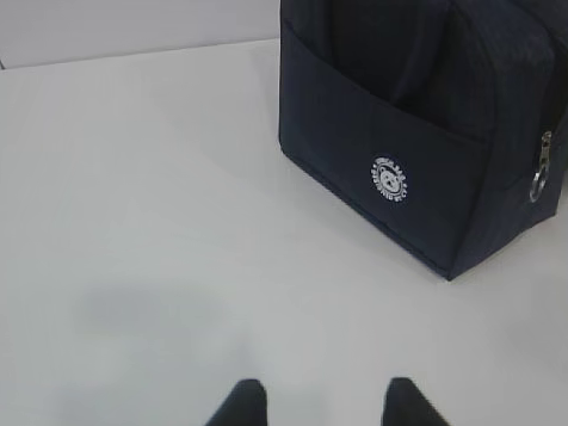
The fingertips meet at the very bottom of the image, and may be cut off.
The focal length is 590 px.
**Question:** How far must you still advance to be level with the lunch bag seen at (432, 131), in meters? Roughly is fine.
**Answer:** 0.27 m.

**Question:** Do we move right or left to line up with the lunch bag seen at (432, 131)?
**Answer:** Right.

